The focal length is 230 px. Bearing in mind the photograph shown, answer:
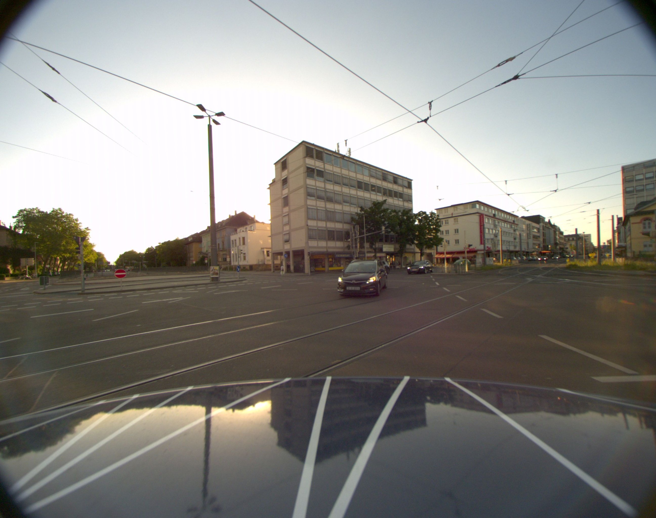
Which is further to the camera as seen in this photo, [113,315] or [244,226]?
[244,226]

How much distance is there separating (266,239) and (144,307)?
156 ft

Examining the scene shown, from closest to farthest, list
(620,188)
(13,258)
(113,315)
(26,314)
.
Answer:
1. (113,315)
2. (26,314)
3. (13,258)
4. (620,188)

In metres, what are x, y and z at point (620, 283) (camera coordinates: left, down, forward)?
(-14.92, 1.12, 11.82)

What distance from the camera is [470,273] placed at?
73.5 feet

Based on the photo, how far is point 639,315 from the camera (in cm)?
586

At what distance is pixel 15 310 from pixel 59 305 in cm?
131

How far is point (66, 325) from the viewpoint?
6.92m

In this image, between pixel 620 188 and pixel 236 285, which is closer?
pixel 236 285

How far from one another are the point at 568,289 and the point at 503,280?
5.24 m

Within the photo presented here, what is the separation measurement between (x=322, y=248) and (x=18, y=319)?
29527 mm

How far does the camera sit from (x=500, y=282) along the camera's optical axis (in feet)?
47.1

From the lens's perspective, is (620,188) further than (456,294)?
Yes

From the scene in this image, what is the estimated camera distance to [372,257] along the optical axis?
141ft

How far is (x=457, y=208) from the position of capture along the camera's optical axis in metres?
61.3

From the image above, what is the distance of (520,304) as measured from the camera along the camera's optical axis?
776 centimetres

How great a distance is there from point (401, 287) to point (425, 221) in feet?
114

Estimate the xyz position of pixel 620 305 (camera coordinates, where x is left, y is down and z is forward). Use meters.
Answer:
(-8.89, 1.34, 7.03)

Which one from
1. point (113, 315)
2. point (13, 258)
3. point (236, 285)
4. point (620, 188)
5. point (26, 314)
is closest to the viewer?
point (113, 315)

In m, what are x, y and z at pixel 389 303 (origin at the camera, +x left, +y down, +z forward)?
(-2.28, 1.61, 8.72)

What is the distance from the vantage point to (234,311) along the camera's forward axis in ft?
27.0

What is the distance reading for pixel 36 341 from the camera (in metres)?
5.49

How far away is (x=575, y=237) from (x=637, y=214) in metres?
12.9
